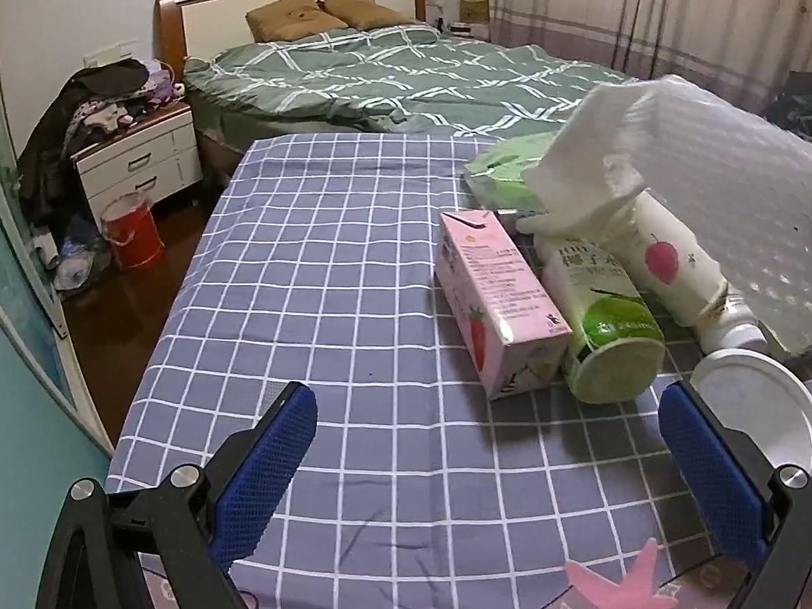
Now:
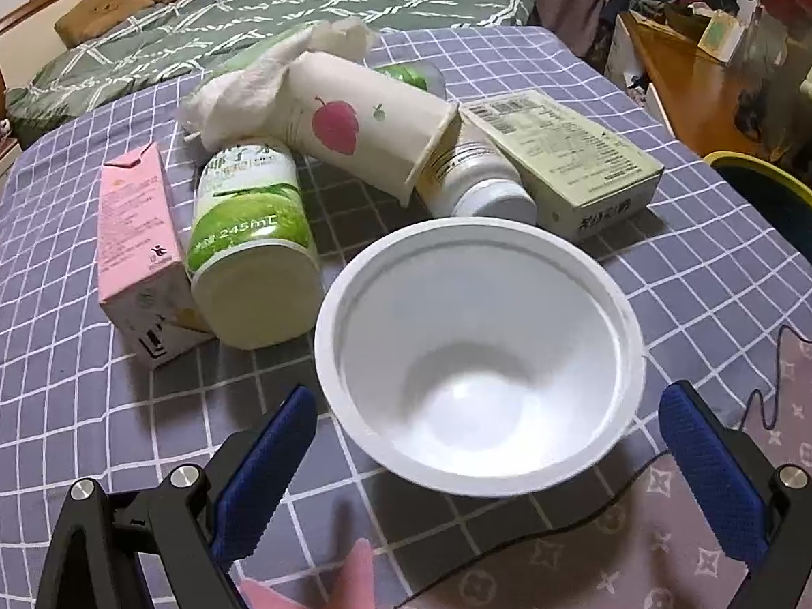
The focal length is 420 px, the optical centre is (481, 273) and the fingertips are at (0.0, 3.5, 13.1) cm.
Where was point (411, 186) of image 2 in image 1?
[701, 317]
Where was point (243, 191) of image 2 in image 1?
[616, 295]
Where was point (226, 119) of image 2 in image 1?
[581, 228]
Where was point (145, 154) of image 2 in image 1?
[487, 220]
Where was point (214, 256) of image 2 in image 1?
[616, 340]
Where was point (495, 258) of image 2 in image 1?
[754, 378]
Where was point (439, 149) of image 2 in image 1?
[721, 296]
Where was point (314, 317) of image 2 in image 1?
[640, 392]
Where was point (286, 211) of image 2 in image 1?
[650, 320]
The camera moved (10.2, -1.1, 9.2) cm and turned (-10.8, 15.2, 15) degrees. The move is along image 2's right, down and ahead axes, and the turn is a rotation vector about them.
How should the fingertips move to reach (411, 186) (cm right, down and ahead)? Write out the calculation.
Same point in image 1: (701, 317)
Lens distortion: too large to triangulate
Depth by eye: about 18.2 cm
Right of the camera = (x - centre x) * depth / focal length = (411 - 481) * 18.2 / 420 = -3.0 cm
Down from the camera = (y - centre y) * depth / focal length = (186 - 273) * 18.2 / 420 = -3.8 cm
Offset = (right, down, depth) - fingertips = (-3.0, -3.8, 18.2) - (0.0, 3.5, 13.1) = (-3.0, -7.3, 5.1) cm
Between the fingers? no
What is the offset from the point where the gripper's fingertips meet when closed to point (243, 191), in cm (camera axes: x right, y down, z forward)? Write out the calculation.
Same point in image 1: (616, 295)
Lens distortion: too large to triangulate
Depth by eye: about 14.3 cm
Right of the camera: about -9.3 cm
Down from the camera: about -3.2 cm
Offset = (right, down, depth) - fingertips = (-9.3, -3.2, 14.3) - (0.0, 3.5, 13.1) = (-9.3, -6.7, 1.2) cm
Between the fingers? no
